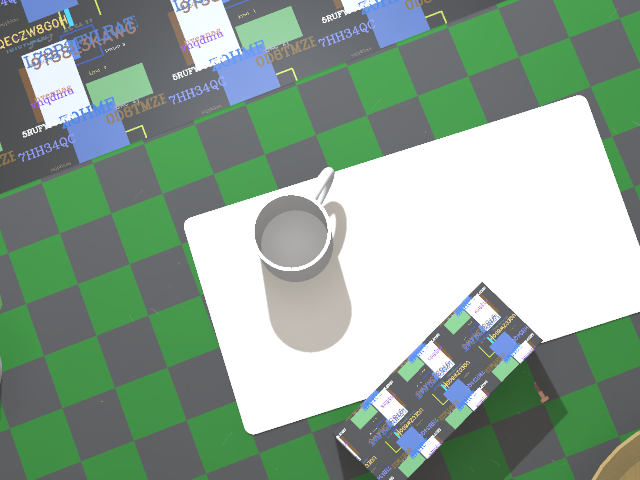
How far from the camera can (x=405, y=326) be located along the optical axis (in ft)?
3.810

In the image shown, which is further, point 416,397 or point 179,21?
point 179,21

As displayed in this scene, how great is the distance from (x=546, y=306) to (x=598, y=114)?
0.189 metres

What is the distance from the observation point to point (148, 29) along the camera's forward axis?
1.893m

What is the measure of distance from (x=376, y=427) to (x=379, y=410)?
15mm

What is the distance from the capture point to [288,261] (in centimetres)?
116.9

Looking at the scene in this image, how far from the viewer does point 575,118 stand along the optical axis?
118.5cm

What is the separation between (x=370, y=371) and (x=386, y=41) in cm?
83.5

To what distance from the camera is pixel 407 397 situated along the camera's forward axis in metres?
1.083

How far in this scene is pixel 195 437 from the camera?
3.785 feet

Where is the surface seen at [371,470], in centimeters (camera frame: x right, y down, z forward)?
(4.4, 19.6, 107.5)

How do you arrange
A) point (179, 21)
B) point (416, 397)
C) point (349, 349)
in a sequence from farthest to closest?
point (179, 21), point (349, 349), point (416, 397)

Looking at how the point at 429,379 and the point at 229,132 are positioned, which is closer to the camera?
the point at 429,379

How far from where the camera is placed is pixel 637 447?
3.652 feet

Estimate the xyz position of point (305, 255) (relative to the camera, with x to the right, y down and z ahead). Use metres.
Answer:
(-0.013, 0.014, 1.170)

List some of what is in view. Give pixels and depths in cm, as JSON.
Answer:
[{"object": "box", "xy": [438, 386], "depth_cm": 108.4}]

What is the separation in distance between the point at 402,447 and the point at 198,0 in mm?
1012

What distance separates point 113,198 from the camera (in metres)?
1.189
